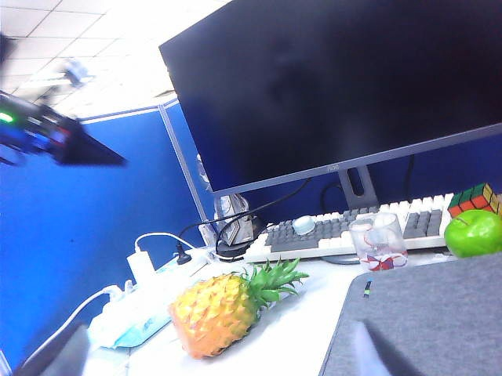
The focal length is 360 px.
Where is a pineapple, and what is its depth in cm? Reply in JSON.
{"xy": [215, 312], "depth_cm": 50.5}
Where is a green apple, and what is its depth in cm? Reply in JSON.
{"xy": [473, 234], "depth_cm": 50.2}
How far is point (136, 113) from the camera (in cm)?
102.6
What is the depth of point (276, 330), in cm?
54.1
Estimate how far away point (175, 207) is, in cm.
107.3
